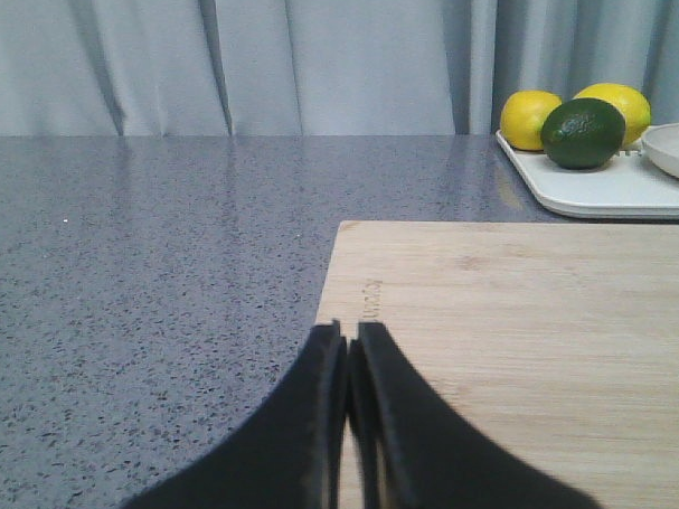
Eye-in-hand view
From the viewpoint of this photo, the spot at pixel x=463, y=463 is 6.9 centimeters away.
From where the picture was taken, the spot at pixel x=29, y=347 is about 28.1 centimeters away.
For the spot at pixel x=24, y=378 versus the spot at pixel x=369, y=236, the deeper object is the spot at pixel x=369, y=236.
